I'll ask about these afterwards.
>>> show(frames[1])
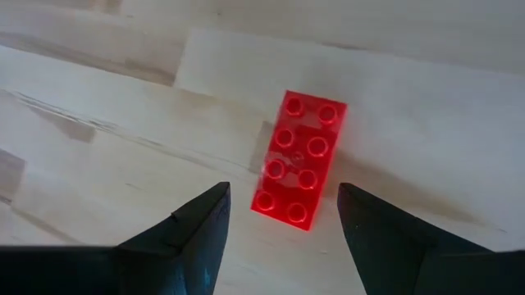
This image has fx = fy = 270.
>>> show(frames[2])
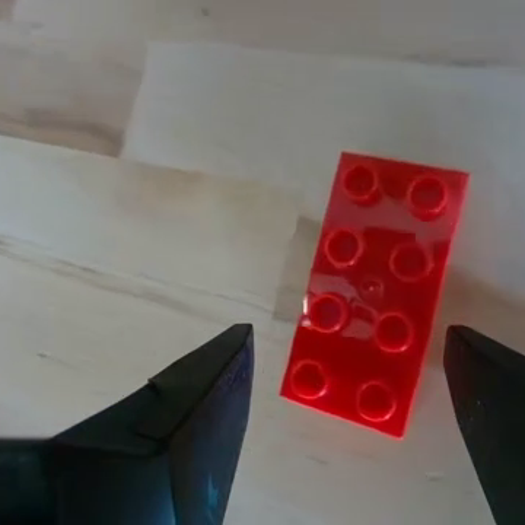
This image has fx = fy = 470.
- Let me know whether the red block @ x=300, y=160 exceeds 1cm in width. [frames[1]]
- Yep.
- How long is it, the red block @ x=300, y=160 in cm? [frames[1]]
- 6.2cm.
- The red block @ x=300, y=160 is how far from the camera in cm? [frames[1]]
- 12.6cm.
